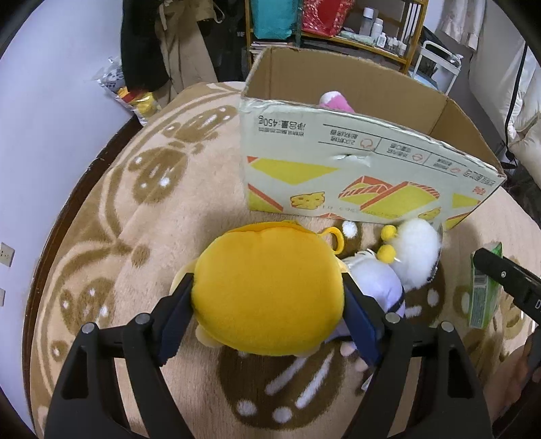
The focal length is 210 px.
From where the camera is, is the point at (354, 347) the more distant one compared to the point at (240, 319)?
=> Yes.
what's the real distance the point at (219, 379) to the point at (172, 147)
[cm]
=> 27.2 cm.
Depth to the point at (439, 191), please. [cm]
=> 13.1 cm.
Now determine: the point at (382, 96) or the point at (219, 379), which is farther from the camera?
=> The point at (382, 96).
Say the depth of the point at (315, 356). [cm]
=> 14.1 cm.
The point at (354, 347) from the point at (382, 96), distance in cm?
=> 26.4 cm.
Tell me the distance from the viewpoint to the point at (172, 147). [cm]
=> 24.9 cm.
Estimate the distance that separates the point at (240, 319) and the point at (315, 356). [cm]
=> 9.8 cm.
